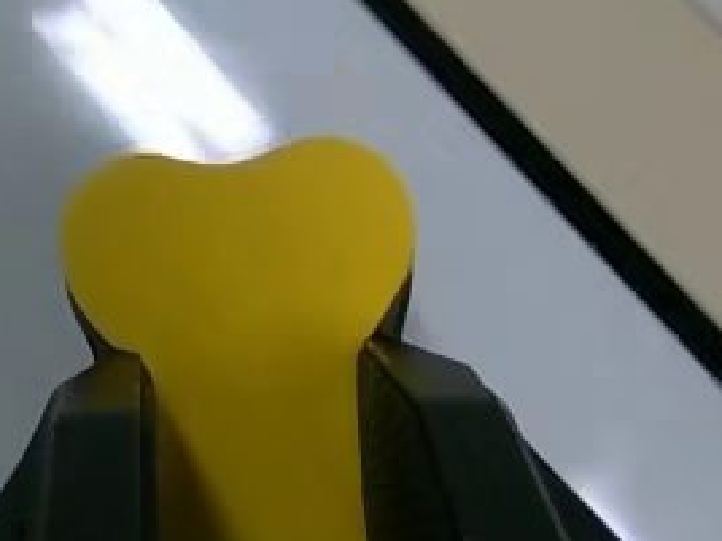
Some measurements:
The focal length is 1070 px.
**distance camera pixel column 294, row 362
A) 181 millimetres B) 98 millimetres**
B

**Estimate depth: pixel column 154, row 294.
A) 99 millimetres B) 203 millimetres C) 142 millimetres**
A

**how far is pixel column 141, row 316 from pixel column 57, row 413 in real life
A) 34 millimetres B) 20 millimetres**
B

